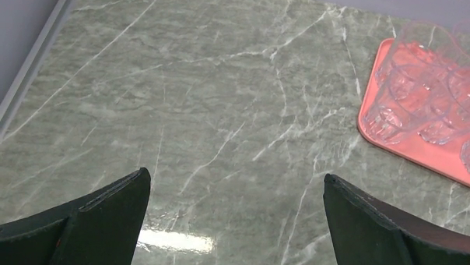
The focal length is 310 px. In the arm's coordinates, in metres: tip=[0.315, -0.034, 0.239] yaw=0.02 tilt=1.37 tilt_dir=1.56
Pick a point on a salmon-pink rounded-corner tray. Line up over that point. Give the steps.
Salmon-pink rounded-corner tray: at (440, 158)
Going straight down, the gripper lands at: (211, 249)
Gap right in the image ≈ 0.322 m
Gap up in the image ≈ 0.138 m
Image right, in the arm's axes = (cos(yaw), sin(yaw)) = (cos(0.02), sin(0.02)) = (1.000, 0.020)
Image up, in the arm's axes = (-sin(yaw), cos(yaw)) = (-0.020, 1.000)
Move = gap right · image right + gap up · image up = 0.322 · (1.000, 0.020) + 0.138 · (-0.020, 1.000) = (0.319, 0.144) m
New position = tip + move = (0.315, -0.034) + (0.319, 0.144) = (0.634, 0.110) m
Distance to move = √(0.319² + 0.144²) = 0.350 m
Lined up before moving (within 0.02 m)? 0.350 ≥ 0.02, so no
